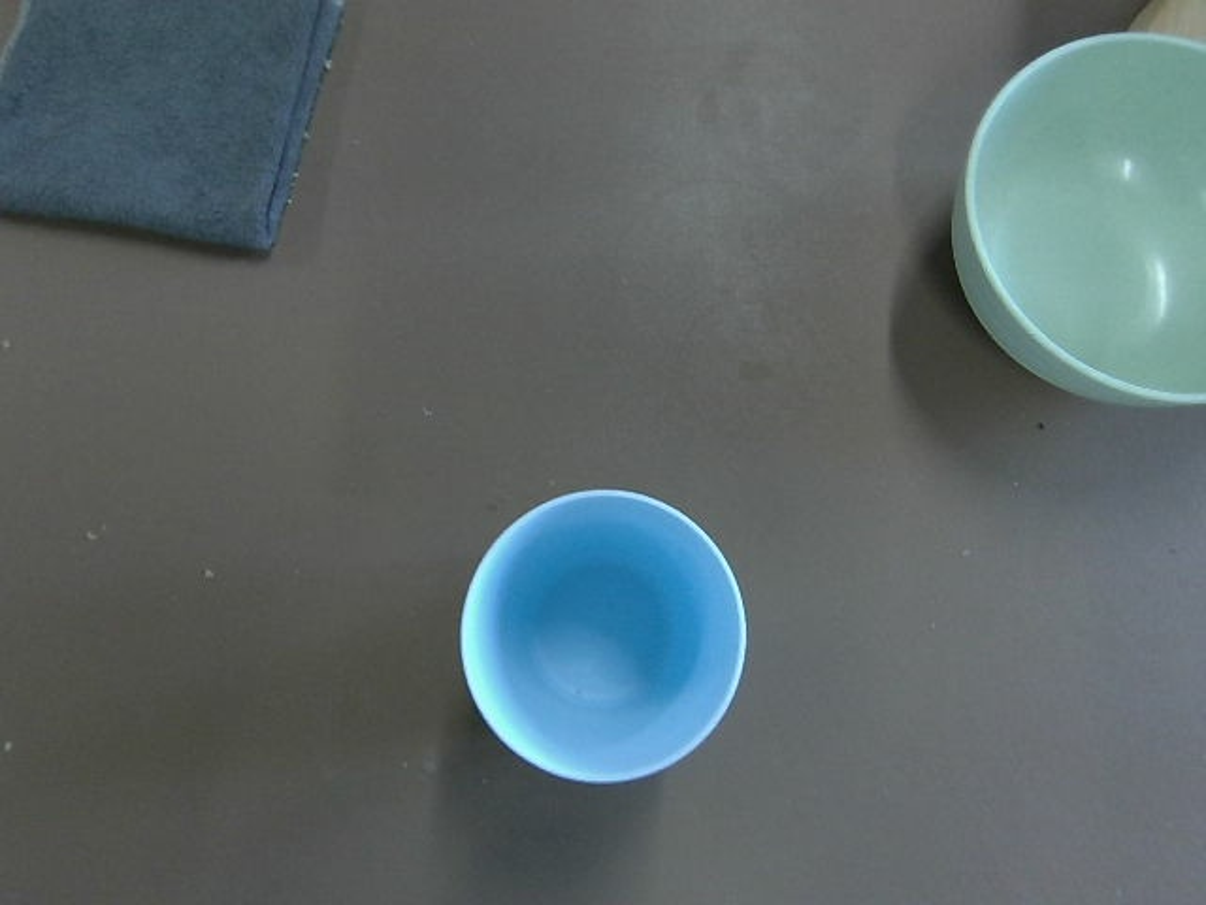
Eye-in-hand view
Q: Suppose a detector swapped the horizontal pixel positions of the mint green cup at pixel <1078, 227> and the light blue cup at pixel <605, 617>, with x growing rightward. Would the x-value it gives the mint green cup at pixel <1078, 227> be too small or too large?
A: too small
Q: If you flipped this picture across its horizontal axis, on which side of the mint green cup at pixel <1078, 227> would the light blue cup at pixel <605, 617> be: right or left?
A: left
